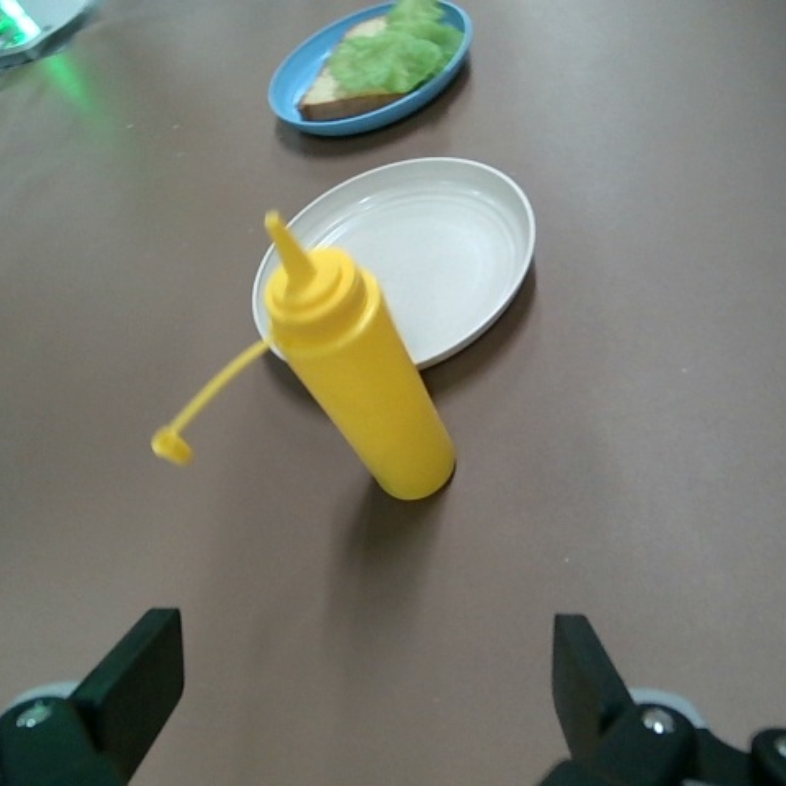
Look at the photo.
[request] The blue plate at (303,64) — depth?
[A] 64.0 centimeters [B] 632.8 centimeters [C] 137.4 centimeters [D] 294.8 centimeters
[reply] A
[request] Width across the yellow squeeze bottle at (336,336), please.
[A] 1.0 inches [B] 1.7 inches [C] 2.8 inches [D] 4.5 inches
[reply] B
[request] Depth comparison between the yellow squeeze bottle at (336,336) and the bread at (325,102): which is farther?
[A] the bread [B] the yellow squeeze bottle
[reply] A
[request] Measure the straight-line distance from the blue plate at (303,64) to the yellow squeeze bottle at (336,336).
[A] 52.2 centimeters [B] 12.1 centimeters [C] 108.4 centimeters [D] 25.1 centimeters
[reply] A
